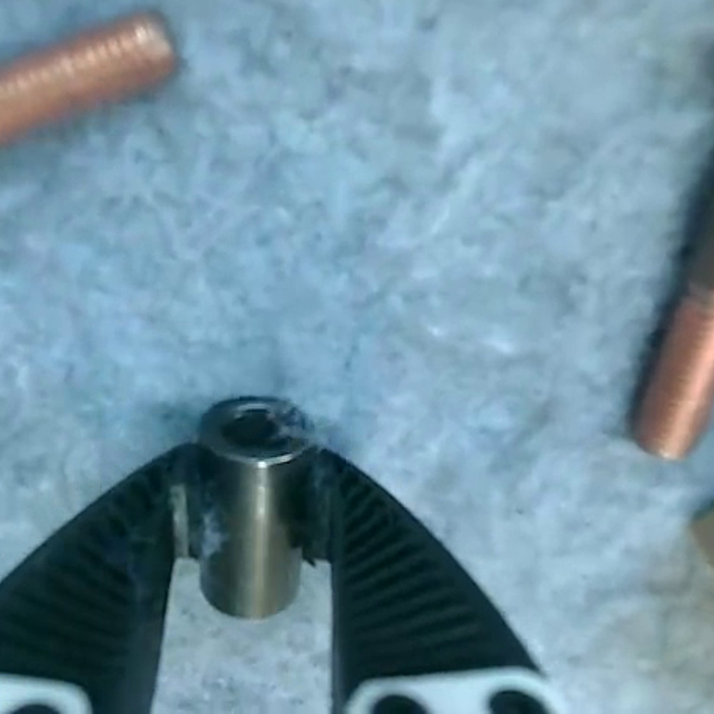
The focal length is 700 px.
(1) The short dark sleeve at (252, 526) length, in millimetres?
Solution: 36
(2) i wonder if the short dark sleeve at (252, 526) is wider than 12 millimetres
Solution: Yes
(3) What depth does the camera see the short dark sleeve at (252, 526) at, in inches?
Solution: 4.2
